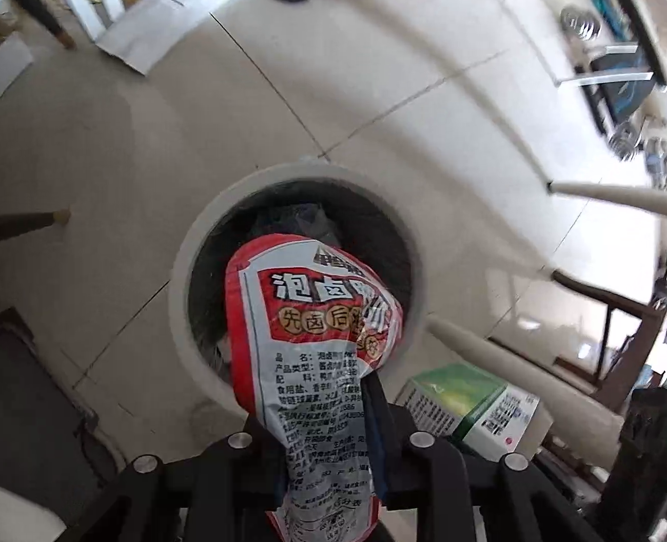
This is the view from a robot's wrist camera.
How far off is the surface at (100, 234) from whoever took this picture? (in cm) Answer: Depth: 38.6 centimetres.
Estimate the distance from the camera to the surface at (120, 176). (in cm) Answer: The depth is 37.9 centimetres.
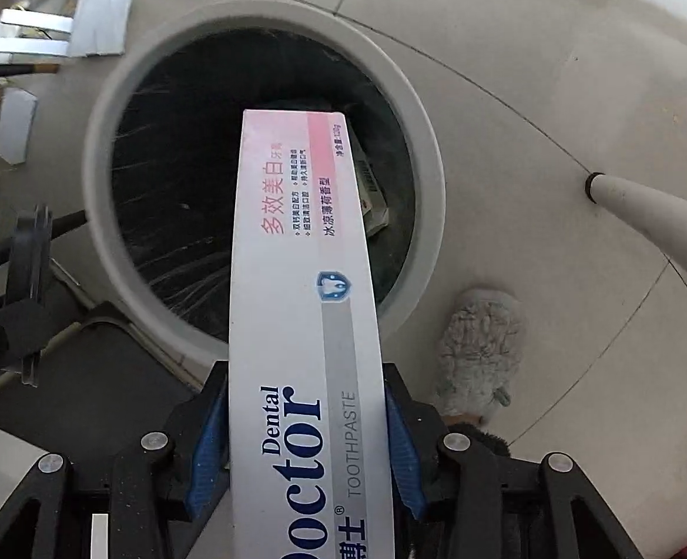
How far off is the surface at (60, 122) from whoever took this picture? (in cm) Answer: Depth: 44.8 centimetres.
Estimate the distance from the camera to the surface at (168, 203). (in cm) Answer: The depth is 26.5 centimetres.
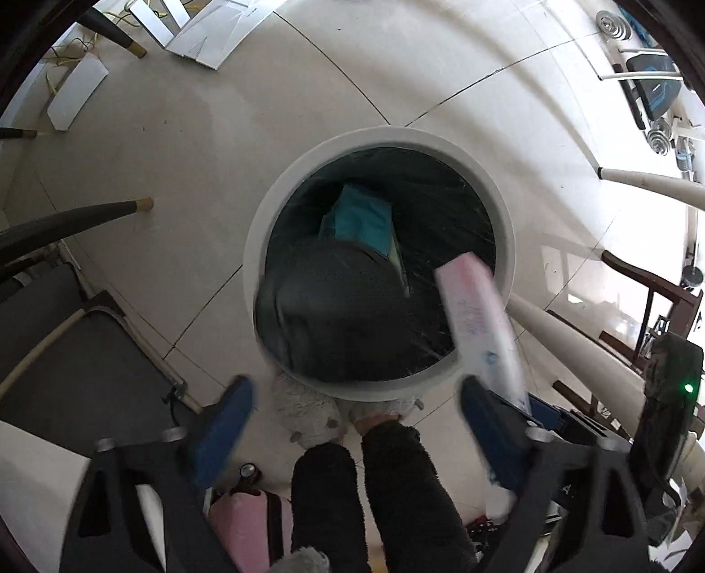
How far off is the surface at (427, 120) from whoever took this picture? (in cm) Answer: Depth: 40.1 centimetres.
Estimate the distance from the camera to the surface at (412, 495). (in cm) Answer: The depth is 31.5 centimetres.
